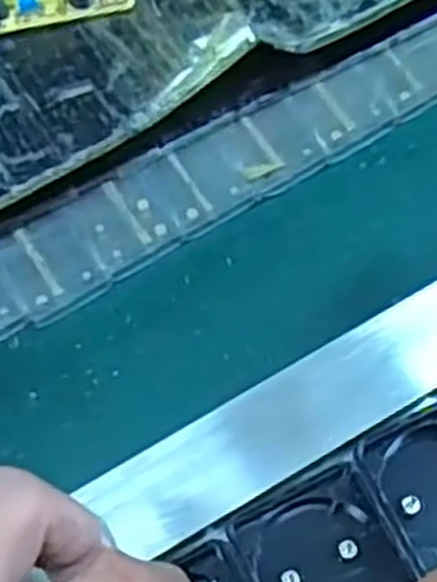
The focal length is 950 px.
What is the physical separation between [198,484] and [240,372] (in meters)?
0.070

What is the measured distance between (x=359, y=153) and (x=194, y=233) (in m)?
0.076

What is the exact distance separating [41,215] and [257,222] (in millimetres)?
84

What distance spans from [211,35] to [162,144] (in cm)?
4.6

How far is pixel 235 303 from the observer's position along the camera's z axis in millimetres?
372

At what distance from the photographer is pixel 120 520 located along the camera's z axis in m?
0.285

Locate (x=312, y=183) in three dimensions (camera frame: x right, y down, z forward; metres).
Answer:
(0.038, -0.042, 0.390)

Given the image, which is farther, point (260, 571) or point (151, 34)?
point (151, 34)

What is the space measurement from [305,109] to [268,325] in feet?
0.298

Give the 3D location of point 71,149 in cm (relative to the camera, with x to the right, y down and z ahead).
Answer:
(-5.2, -4.9, 35.3)

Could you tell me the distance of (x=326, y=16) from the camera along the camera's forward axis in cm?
37.2

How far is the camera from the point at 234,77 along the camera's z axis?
0.394 meters

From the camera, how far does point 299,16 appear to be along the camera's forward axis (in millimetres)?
373

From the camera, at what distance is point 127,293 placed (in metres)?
0.373

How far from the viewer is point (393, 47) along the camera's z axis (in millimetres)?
405

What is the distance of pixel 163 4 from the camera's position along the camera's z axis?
1.241 ft

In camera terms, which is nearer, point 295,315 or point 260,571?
point 260,571

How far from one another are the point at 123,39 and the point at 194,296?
0.098 metres

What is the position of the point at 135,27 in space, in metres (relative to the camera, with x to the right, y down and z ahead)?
(-0.030, -0.096, 0.374)

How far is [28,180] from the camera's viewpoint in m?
0.349
